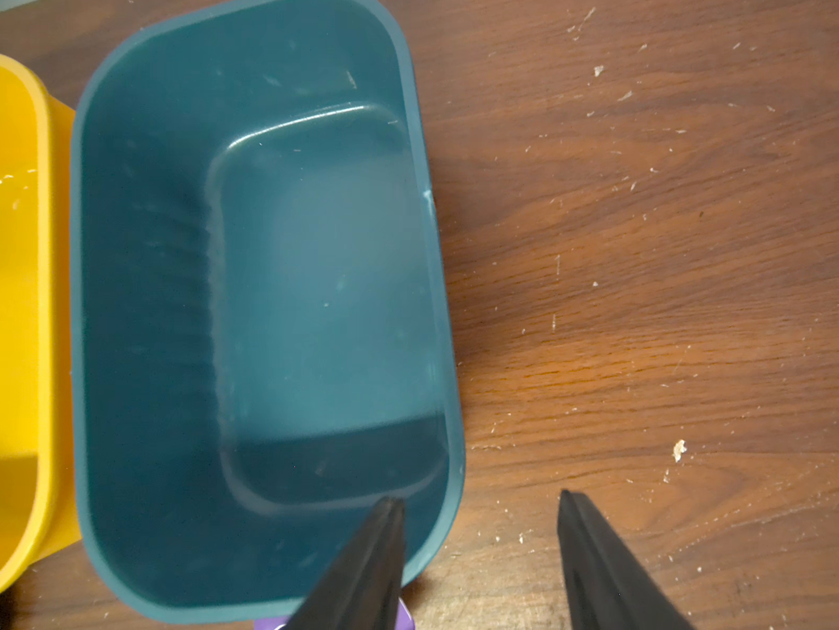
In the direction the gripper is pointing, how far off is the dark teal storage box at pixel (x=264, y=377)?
4.2 in
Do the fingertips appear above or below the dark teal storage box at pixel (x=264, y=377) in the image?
below
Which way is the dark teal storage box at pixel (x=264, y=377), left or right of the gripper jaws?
left
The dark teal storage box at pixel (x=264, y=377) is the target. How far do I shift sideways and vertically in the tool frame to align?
left: 4.7 in; down: 1.4 in
